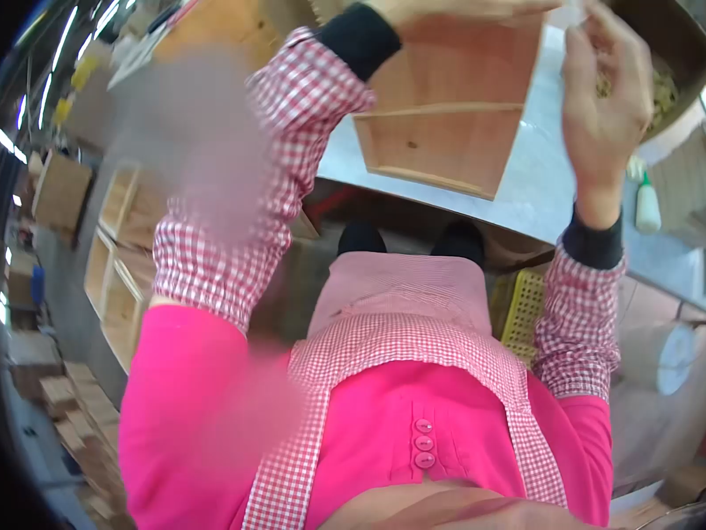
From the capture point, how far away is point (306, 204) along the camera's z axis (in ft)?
3.593

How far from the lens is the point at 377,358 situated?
191 mm

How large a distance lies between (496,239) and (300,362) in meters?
0.683

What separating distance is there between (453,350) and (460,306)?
35.8 centimetres

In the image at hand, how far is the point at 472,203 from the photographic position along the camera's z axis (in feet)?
1.430

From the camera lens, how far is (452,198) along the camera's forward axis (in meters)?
0.448

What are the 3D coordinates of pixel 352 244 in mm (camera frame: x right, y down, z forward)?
(-3, -60, 796)

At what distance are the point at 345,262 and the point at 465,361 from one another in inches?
19.15

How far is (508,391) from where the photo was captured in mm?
191

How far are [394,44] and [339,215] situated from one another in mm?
1151

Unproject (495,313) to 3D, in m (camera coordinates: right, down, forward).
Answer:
(0.503, 0.181, 0.865)

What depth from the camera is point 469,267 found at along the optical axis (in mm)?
591

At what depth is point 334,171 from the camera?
52.9 centimetres

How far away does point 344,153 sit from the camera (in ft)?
1.755

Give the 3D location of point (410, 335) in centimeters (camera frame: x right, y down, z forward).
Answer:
(4.6, 5.8, 21.5)

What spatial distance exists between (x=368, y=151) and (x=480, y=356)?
35.4 cm

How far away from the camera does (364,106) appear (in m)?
0.165
